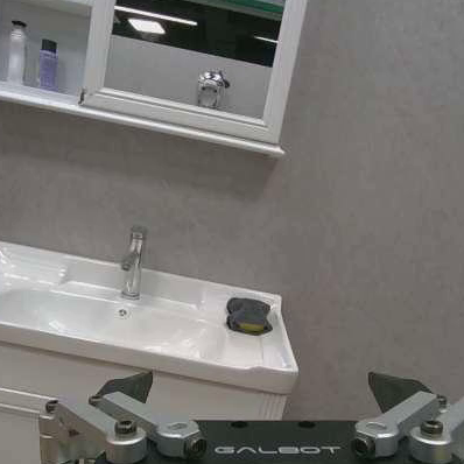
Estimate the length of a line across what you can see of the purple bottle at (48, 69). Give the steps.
Physical span ≈ 10.9 cm
Edges: (48, 40), (48, 89)
Apparent span = 89 - 40 = 49 px
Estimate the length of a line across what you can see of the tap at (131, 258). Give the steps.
Physical span ≈ 18.9 cm
Edges: (127, 299), (136, 226)
Apparent span = sqrt((136 - 127)^2 + (299 - 226)^2) = 74 px
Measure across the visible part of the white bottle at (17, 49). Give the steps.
Physical span ≈ 13.4 cm
Edges: (15, 82), (19, 21)
Apparent span = sqrt((19 - 15)^2 + (82 - 21)^2) = 61 px
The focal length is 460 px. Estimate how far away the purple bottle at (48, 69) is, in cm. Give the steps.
Depth = focal length * physical span / apparent span = 460 * 10.9 / 49 = 102.3 cm
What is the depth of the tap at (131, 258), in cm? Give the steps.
Depth = focal length * physical span / apparent span = 460 * 18.9 / 74 = 117.5 cm
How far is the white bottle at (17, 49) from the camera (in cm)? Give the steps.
Depth = focal length * physical span / apparent span = 460 * 13.4 / 61 = 101.0 cm
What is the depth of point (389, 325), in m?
1.238
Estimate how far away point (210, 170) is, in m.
1.158
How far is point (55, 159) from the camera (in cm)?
115.5
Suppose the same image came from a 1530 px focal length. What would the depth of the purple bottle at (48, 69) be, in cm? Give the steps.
Depth = focal length * physical span / apparent span = 1530 * 10.9 / 49 = 340.3 cm
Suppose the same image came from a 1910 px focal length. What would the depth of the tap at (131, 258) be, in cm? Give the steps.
Depth = focal length * physical span / apparent span = 1910 * 18.9 / 74 = 487.8 cm
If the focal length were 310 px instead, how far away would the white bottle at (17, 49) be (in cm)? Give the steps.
Depth = focal length * physical span / apparent span = 310 * 13.4 / 61 = 68.1 cm
